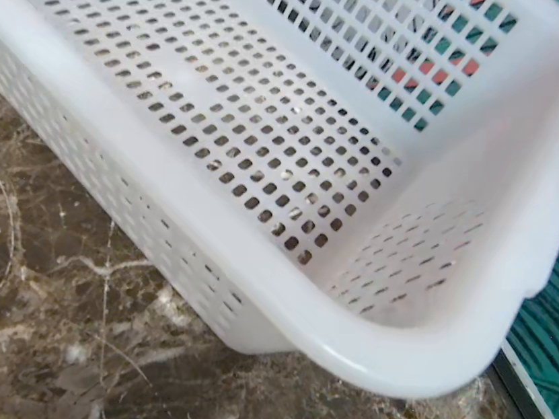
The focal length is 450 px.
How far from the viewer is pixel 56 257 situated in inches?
7.37

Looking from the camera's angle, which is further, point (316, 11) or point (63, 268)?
point (316, 11)

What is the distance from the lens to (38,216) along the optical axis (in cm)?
19.4

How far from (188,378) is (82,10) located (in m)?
0.219

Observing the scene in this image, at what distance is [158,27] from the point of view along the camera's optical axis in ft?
0.947

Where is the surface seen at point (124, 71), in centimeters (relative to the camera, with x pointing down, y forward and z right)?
(-7.6, 25.8, -9.3)

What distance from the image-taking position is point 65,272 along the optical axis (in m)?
0.185

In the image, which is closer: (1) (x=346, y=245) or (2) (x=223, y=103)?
(1) (x=346, y=245)

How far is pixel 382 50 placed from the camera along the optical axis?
293mm

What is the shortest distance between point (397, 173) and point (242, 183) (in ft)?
0.347

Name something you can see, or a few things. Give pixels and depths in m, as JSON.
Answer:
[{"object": "basket", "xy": [377, 353], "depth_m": 0.108}]

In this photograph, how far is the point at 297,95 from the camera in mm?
302

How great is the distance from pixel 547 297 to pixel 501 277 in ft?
0.648

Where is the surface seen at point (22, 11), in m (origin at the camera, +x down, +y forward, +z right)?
(-0.055, 0.125, -0.076)

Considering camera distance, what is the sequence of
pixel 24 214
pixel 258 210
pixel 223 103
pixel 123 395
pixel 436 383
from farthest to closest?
pixel 223 103
pixel 258 210
pixel 24 214
pixel 123 395
pixel 436 383

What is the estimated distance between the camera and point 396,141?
30.6 cm

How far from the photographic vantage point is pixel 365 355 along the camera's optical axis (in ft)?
0.352

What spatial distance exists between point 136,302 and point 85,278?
24 millimetres
